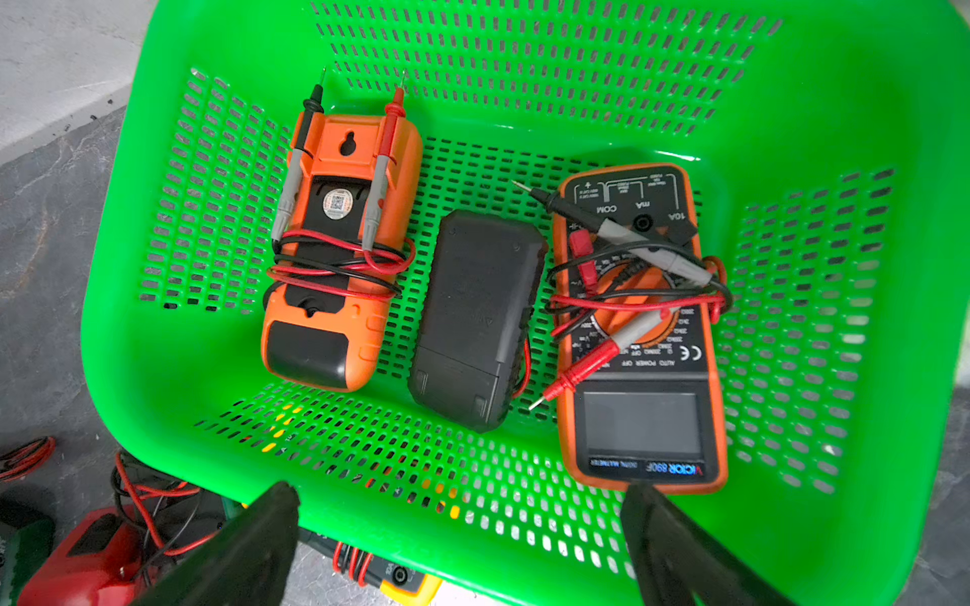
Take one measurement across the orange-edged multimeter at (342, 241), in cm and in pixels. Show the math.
True size ≈ 16.5 cm
Opposite edges: (324, 388), (359, 115)
Apparent size = √((359 - 324)² + (388 - 115)²) = 275 px
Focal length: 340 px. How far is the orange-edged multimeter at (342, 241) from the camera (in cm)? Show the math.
Distance from the camera = focal length × true size / apparent size = 340 × 16.5 / 275 = 20.4 cm
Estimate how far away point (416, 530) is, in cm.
15.1
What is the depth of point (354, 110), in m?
0.254
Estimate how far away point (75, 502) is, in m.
0.286
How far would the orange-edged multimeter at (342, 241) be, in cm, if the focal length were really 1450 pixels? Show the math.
Distance from the camera = focal length × true size / apparent size = 1450 × 16.5 / 275 = 87.0 cm
